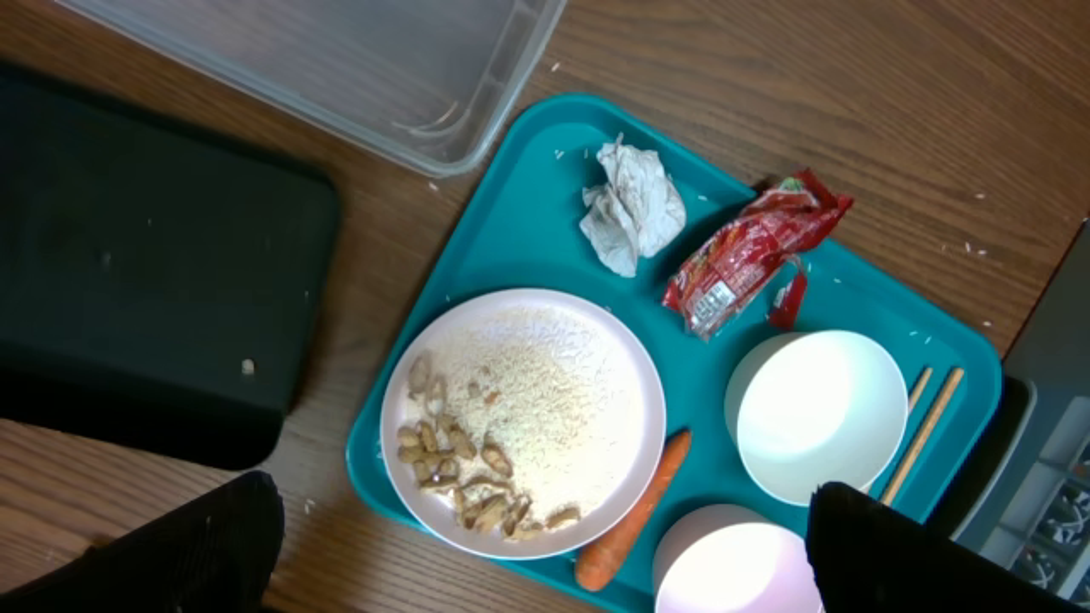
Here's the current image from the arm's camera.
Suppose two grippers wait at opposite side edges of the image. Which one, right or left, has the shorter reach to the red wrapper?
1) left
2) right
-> 2
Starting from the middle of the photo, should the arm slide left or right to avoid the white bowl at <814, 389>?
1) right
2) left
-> 2
